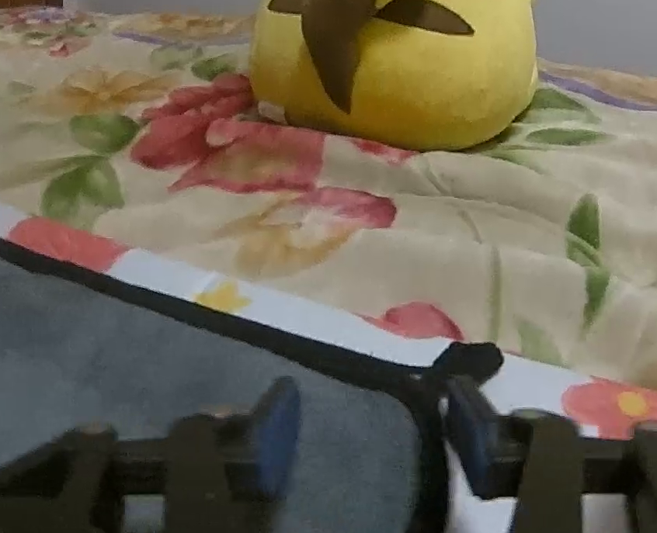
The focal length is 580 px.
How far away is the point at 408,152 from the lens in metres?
0.41

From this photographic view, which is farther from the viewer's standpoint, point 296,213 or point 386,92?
point 386,92

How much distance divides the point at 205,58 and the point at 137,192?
0.31 meters

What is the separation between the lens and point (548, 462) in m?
0.08

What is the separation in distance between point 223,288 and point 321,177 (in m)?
0.16

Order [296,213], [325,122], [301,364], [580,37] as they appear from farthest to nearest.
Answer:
[580,37], [325,122], [296,213], [301,364]

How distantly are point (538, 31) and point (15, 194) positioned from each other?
4.287 feet

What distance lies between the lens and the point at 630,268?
0.32m

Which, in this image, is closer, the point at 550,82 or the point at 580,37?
the point at 550,82

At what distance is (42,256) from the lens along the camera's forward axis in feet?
0.86

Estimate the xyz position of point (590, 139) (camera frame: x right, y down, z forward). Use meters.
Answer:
(0.236, -0.116, 0.474)

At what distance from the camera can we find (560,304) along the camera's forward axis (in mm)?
285

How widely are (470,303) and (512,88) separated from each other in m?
0.23

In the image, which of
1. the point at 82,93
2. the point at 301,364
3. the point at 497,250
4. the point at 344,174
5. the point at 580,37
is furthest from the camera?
the point at 580,37

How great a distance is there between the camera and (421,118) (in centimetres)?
41.0

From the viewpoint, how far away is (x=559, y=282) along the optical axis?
297mm

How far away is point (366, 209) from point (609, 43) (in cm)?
121.3

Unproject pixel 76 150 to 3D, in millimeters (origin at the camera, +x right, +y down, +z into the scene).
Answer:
(-203, -91, 424)

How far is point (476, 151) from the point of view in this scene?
0.46 metres

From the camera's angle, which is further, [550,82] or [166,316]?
[550,82]

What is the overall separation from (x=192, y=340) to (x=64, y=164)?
10.25 inches

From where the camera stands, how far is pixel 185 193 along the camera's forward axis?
0.37 meters

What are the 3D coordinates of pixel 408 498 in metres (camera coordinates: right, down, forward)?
(0.023, 0.069, 0.160)
